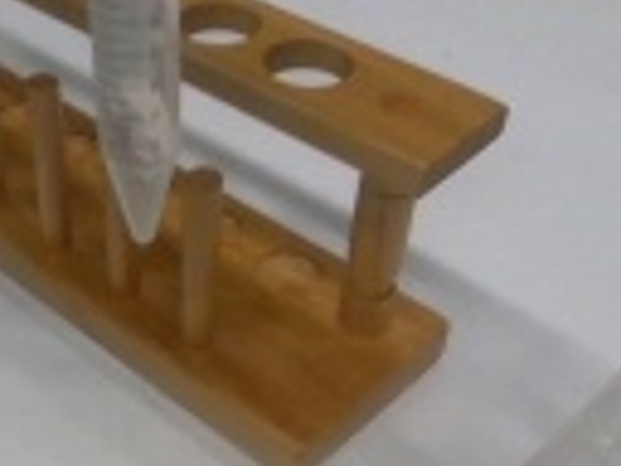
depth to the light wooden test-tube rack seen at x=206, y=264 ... 27.4 centimetres
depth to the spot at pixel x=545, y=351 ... 33.1 centimetres
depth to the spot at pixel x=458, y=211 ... 37.8 centimetres
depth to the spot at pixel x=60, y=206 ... 30.8 centimetres
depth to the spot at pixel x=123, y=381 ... 30.2 centimetres
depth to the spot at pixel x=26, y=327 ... 31.3 centimetres
